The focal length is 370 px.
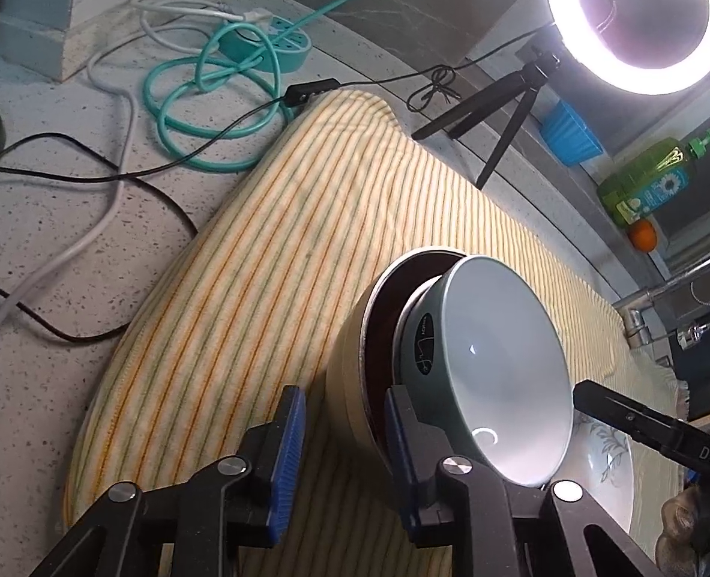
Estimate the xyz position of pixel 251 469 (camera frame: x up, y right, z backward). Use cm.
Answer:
(-4.2, -2.4, -7.7)

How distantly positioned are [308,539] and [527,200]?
56.3cm

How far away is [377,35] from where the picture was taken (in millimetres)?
414

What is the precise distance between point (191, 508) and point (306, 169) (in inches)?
9.35

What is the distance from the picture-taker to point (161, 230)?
0.216 m

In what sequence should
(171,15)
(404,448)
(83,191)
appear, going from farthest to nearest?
(171,15) → (83,191) → (404,448)

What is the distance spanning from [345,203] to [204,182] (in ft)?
0.348

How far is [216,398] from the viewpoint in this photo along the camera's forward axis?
16.5 centimetres

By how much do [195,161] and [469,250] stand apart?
0.242 m

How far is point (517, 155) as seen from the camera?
493 millimetres

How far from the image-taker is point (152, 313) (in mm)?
168

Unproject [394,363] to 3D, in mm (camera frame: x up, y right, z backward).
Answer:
(-29, 15, -143)

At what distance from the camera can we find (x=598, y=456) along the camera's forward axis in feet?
0.856

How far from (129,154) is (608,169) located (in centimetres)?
75.6

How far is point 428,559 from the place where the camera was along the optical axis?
17.8 cm

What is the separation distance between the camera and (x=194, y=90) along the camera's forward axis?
11.25 inches

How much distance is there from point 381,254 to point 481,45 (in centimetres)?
46.3

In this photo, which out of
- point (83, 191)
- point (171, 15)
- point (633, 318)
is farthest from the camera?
point (633, 318)

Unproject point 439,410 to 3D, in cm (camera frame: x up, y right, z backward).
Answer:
(-4.3, 3.0, -12.4)

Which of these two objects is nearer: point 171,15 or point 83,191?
point 83,191

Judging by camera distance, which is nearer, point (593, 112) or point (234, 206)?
point (234, 206)

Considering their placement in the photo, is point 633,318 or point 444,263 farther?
point 633,318

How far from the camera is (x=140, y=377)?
5.83 inches
